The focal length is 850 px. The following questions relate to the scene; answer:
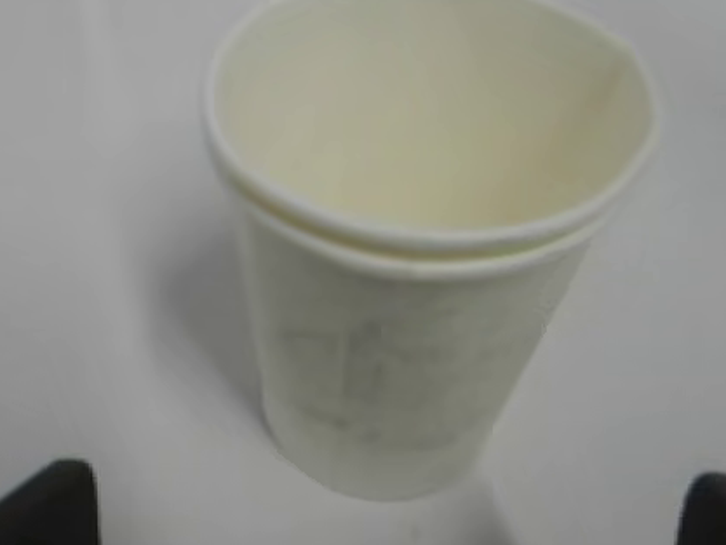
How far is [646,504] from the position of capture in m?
0.17

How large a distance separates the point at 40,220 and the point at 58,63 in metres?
0.07

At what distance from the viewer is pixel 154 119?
24.6 centimetres

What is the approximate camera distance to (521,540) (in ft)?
0.53

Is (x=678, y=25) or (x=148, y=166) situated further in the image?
(x=678, y=25)

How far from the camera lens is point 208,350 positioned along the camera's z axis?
0.19 metres

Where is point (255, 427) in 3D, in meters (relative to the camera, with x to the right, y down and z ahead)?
(-0.022, 0.031, 0.174)

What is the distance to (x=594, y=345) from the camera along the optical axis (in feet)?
0.65

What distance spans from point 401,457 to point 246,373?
0.148ft

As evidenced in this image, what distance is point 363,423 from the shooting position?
146 millimetres

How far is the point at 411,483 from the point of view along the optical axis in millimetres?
161

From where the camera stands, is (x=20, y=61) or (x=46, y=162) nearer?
(x=46, y=162)

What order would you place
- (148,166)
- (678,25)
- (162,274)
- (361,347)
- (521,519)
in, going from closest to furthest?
1. (361,347)
2. (521,519)
3. (162,274)
4. (148,166)
5. (678,25)

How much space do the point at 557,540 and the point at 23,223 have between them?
14.3 centimetres

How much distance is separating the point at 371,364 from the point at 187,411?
57mm

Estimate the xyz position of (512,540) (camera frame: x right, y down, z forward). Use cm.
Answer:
(2.8, 5.0, 16.1)

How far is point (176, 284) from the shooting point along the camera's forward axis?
0.20 m

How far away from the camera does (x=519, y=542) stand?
16.0 cm

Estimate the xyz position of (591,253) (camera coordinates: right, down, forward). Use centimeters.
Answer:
(5.9, -0.5, 22.2)

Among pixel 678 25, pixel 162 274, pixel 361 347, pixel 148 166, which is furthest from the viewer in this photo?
pixel 678 25

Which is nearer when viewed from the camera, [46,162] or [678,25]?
[46,162]

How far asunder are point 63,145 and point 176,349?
80 mm

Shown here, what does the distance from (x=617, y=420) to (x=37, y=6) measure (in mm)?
224
